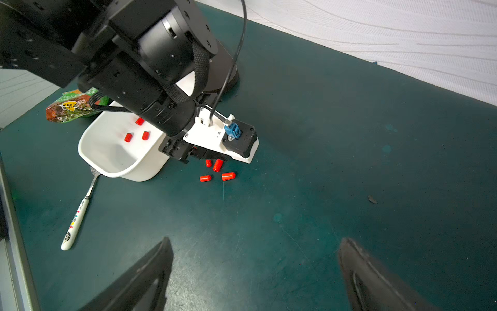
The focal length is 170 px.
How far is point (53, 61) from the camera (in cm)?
13.4
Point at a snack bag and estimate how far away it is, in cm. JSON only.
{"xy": [71, 107], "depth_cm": 40.6}
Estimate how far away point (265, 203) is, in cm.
30.2
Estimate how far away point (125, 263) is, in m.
0.289
